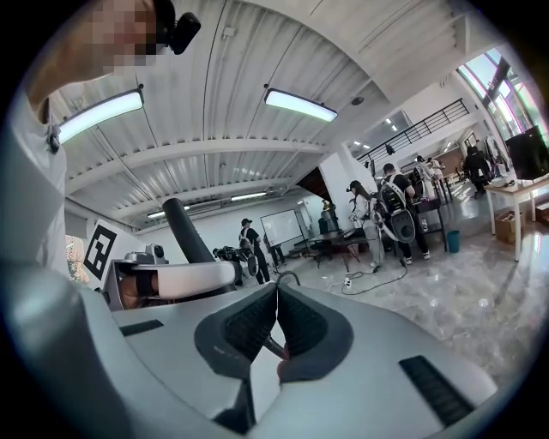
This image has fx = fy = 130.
Looking at this photo, is point [265, 155] or point [250, 210] farther from where the picture was taken?
point [250, 210]
closer one? point [279, 186] / point [159, 175]
point [159, 175]
i need the depth for point [346, 107]
A rough figure will do. Say it as you would aloud.
six feet
